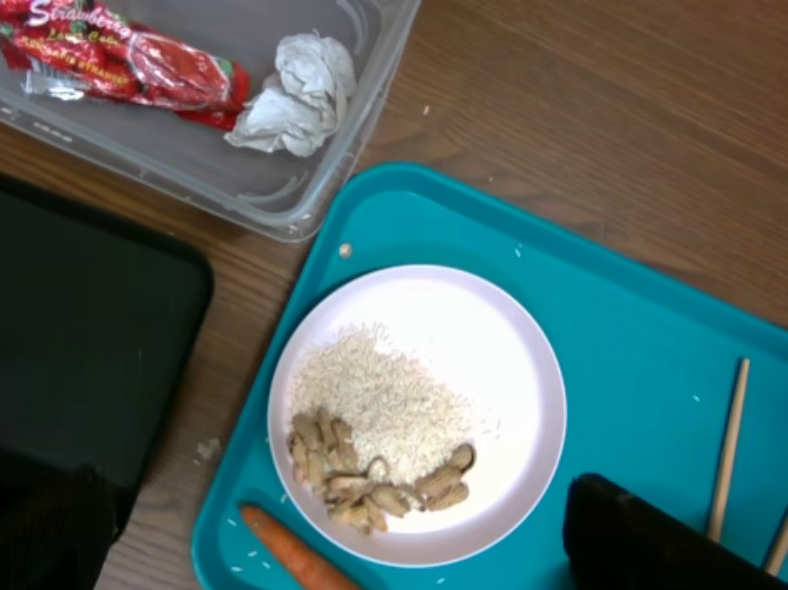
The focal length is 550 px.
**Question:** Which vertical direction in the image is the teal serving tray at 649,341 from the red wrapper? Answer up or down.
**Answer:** Down

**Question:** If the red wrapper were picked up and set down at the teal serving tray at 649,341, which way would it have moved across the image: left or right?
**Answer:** Right

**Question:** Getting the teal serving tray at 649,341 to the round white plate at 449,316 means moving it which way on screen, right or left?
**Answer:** Left

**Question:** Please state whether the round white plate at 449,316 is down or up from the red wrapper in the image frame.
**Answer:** Down

